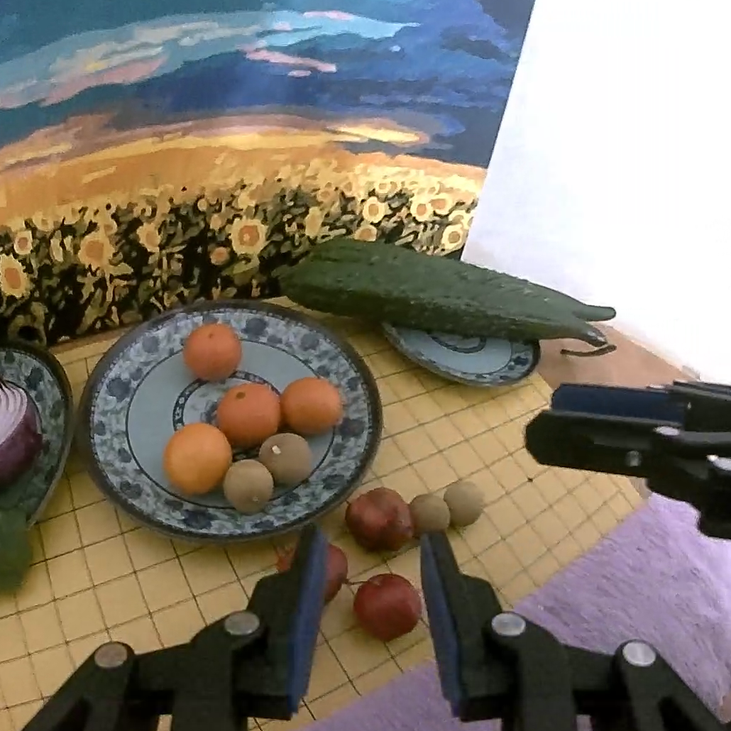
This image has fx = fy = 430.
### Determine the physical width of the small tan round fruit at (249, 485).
0.9 in

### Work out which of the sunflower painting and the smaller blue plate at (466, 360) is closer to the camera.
the sunflower painting

